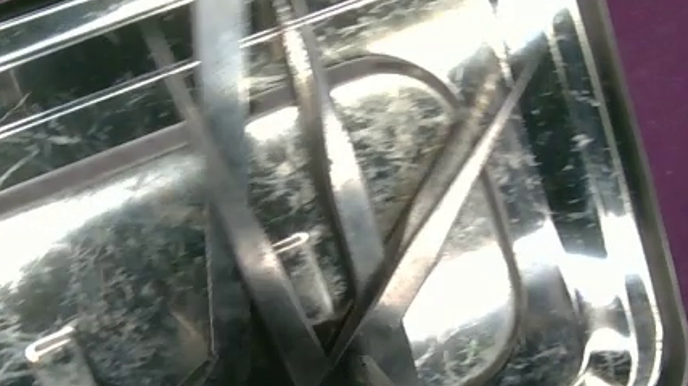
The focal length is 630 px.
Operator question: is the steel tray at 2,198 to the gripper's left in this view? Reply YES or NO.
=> YES.
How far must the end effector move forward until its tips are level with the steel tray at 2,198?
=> 2.4 cm.
